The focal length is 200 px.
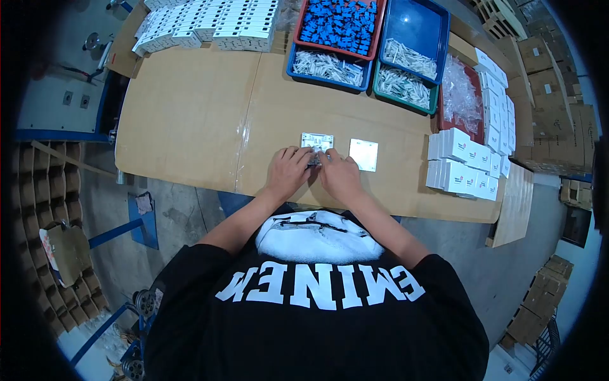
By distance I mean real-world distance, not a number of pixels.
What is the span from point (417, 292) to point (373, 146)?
0.42 meters

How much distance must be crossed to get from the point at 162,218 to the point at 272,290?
1506 millimetres

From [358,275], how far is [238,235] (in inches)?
10.56

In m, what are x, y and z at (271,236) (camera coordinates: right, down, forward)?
(-0.074, 0.102, 0.368)

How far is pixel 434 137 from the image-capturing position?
1.743 ft

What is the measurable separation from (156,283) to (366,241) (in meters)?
0.79

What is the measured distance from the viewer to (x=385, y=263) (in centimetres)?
32.2

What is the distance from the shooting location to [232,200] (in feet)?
1.83

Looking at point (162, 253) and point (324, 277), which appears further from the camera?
point (162, 253)

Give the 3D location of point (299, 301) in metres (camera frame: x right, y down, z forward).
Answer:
(-0.013, 0.149, 0.216)

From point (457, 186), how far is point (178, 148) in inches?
34.36

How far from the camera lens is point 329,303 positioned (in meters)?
0.22

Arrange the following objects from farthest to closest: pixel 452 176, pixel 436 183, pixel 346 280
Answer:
pixel 436 183 > pixel 452 176 > pixel 346 280

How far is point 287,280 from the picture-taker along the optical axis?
0.25 metres

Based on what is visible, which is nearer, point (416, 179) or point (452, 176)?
point (452, 176)

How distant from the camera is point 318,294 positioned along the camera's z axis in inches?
9.22

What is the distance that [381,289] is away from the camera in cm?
23.8

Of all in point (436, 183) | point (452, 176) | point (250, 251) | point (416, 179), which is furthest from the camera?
point (416, 179)

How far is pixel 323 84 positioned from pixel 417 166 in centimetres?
40.0

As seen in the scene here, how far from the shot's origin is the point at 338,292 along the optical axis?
0.780 ft

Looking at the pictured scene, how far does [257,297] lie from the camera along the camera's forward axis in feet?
0.70

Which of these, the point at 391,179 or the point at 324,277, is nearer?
the point at 324,277

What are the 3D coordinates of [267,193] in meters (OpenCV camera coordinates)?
(-0.105, 0.024, 0.475)
